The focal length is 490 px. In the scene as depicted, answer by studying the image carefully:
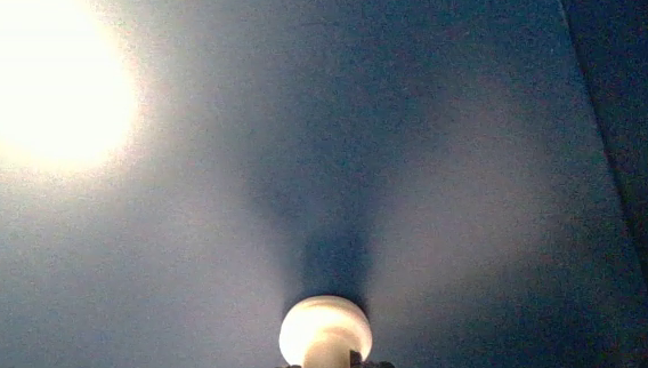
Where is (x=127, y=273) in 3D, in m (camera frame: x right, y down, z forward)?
(-0.041, 0.019, 0.101)

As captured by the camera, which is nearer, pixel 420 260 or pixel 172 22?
pixel 172 22

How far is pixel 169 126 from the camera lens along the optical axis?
0.087 m

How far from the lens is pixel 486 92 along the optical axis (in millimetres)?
87

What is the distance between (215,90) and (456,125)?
0.043m

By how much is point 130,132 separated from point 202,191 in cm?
1.6

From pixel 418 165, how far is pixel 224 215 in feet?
0.126

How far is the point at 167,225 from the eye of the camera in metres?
0.096

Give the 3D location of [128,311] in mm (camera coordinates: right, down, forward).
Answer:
(-43, 28, 106)

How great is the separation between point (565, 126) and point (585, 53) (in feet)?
0.045

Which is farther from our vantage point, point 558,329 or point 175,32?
point 558,329

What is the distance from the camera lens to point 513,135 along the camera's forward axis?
3.56 inches

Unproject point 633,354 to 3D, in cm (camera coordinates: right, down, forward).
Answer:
(7.4, 4.1, 11.3)

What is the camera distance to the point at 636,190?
0.090m

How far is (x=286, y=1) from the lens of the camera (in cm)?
7.9

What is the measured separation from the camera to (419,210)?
0.317 ft

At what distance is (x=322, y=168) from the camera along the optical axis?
0.301 feet

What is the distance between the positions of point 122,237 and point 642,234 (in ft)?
0.340

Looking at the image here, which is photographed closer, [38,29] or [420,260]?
[38,29]

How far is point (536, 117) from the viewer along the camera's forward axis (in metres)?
0.089
